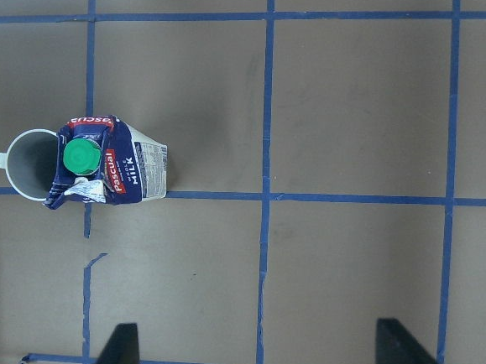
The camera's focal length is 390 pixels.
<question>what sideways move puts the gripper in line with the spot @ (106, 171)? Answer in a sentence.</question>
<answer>The lateral move that lines the hand up with the spot @ (106, 171) is 0.122m left.</answer>
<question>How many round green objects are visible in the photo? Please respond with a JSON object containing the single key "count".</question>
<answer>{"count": 1}</answer>
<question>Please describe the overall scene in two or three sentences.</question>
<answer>The photo looks down on a greyish-brown surface marked with a grid of blue lines. The items are gathered at the upper left, where a pale vessel lies beside a predominantly blue printed package with something green on it. Dark, blurred shapes intrude at the bottom edge, and most of the remaining surface is empty.</answer>
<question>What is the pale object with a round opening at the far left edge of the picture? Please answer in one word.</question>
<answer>Cup</answer>
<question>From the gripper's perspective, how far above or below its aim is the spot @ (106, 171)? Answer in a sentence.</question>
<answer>The vertical component of the spot @ (106, 171)'s offset from the gripper axis, in the wrist image, is 0.051m up.</answer>
